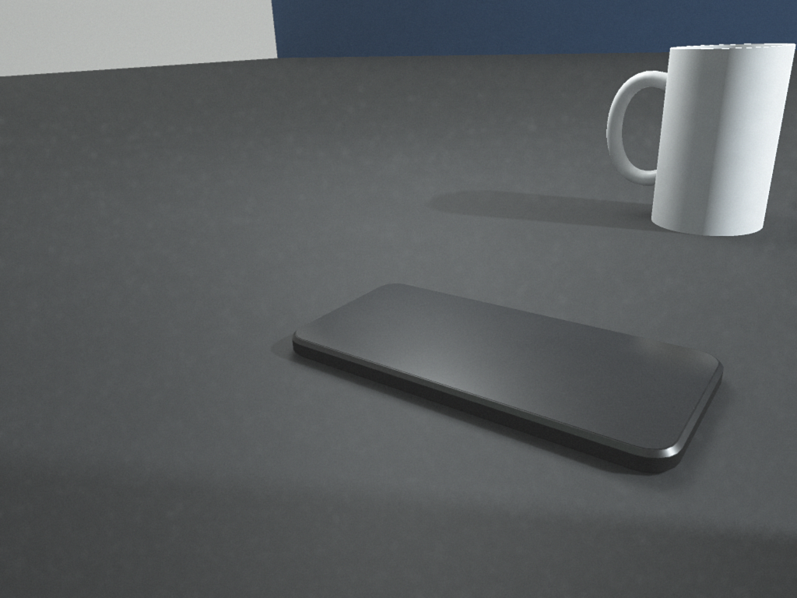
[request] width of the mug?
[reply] Something like 10.3 centimeters.
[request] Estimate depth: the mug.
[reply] About 37.3 centimeters from the camera.
